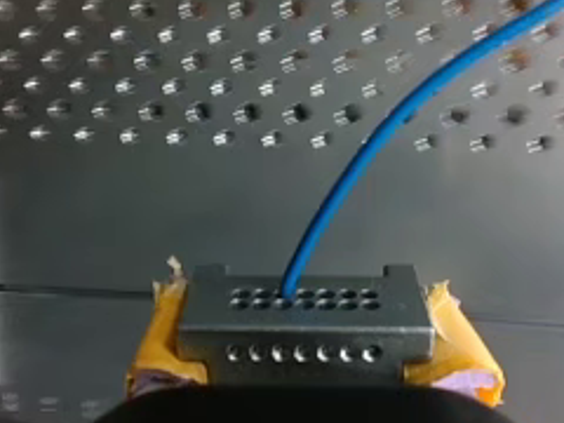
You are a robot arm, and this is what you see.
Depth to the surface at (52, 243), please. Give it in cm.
30.8 cm or so.
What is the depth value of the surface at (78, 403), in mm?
Close to 323 mm.
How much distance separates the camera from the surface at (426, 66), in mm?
Estimated at 259 mm.
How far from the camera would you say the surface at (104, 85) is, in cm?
I'd estimate 28.7 cm.
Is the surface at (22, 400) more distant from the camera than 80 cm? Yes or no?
No
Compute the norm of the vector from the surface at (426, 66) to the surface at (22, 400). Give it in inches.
Just about 9.2 in.
